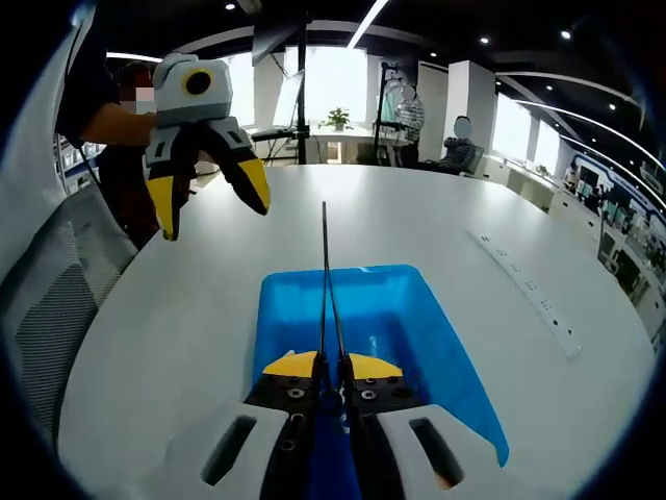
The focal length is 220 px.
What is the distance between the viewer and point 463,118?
1.53 metres

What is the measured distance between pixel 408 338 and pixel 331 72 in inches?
167.94

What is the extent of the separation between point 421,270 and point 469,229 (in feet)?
0.62

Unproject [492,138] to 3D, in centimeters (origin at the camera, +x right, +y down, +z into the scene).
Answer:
(306.8, -227.1, 299.3)

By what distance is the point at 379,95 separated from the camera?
57.88 inches

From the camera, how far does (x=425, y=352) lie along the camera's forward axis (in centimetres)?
14.4

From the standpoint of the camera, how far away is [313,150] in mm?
2460

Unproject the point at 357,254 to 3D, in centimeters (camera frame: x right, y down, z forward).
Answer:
(2.9, -0.1, 27.7)

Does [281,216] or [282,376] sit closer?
[282,376]

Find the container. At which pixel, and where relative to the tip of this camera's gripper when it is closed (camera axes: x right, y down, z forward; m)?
(416, 311), offset (0.061, -0.017, 0.036)

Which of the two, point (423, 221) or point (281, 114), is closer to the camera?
point (423, 221)

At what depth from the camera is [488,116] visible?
2.70m

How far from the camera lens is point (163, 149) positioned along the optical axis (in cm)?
12.3

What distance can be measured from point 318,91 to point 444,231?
3928 millimetres

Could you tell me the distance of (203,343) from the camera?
15.7 cm

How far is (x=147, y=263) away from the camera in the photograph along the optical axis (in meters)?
0.24

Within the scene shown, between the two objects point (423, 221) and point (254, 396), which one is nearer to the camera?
point (254, 396)

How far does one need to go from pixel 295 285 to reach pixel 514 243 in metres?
0.42

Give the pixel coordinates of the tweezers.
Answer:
(327, 273)
